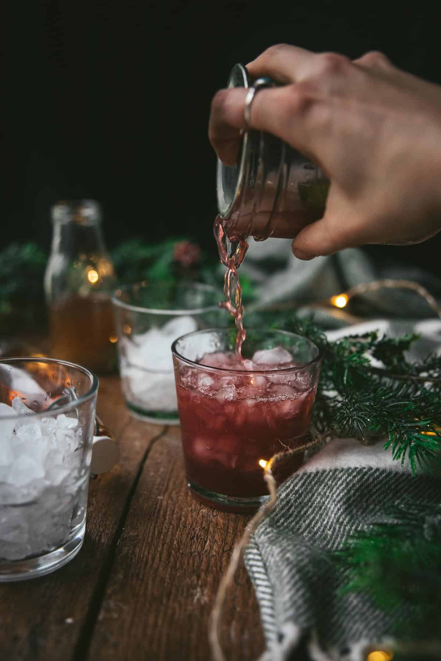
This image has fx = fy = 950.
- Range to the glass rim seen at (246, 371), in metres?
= 0.496
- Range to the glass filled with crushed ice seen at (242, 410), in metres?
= 0.506
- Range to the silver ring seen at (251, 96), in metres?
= 0.456
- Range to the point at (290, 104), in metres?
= 0.442
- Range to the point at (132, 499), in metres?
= 0.536
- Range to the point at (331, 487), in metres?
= 0.509
